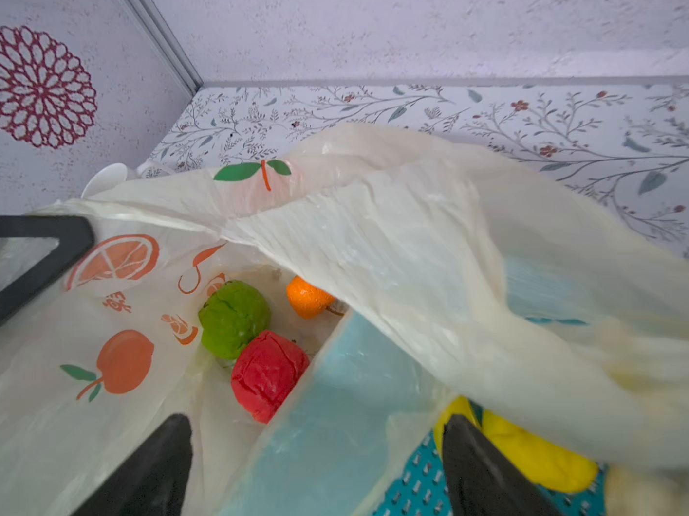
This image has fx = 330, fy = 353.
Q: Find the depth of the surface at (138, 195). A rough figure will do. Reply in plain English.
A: In this image, the depth of the surface at (138, 195) is roughly 17 centimeters.
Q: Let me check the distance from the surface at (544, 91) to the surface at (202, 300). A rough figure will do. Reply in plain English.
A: The surface at (544, 91) and the surface at (202, 300) are 46 centimeters apart.
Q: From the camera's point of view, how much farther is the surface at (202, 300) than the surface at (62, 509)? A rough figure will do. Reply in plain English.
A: The depth of the surface at (202, 300) exceeds that of the surface at (62, 509) by 15 centimeters.
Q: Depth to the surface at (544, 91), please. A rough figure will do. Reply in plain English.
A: The distance between the camera and the surface at (544, 91) comes out to 41 centimeters.
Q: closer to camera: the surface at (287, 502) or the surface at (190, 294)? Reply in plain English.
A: Comparing the surface at (287, 502) and the surface at (190, 294), the smaller distance from the camera belongs to the surface at (287, 502).
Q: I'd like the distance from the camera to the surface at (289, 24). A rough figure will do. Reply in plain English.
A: The distance from the camera to the surface at (289, 24) is 52 centimeters.
